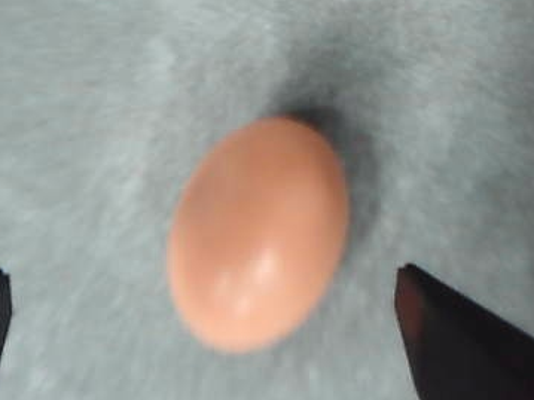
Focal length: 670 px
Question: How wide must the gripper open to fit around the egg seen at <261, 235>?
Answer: 4 centimeters

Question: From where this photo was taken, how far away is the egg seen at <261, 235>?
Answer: 16 centimeters

